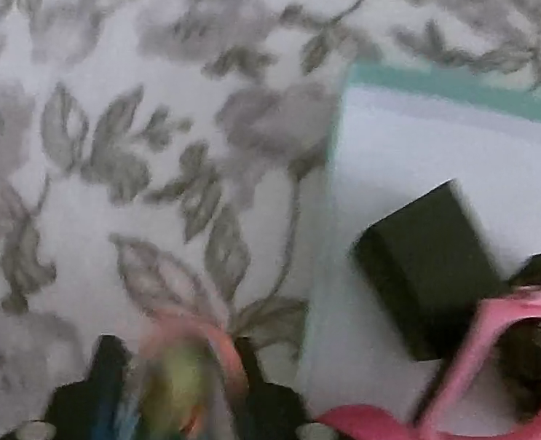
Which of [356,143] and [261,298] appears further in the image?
[356,143]

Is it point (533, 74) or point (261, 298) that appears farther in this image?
point (533, 74)

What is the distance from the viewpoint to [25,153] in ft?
0.635

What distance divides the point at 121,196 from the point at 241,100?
0.070m

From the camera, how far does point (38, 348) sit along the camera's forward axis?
15.9 cm

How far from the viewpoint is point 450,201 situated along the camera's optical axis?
0.149m

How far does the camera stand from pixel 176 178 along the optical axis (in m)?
0.188

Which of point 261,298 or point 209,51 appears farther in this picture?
point 209,51

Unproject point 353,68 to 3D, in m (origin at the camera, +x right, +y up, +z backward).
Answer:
(0.035, 0.060, -0.173)

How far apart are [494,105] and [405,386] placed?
0.402 ft

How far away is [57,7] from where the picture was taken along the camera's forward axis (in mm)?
234

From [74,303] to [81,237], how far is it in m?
0.029

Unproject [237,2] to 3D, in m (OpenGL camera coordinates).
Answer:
(-0.013, 0.119, -0.227)

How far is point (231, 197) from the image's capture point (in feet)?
0.605

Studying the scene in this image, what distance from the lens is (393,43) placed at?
0.216 m

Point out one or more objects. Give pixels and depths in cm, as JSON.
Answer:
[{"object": "teal-rimmed tray", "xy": [526, 124], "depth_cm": 18.3}]

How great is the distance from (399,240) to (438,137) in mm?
74

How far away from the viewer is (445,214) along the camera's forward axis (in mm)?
147
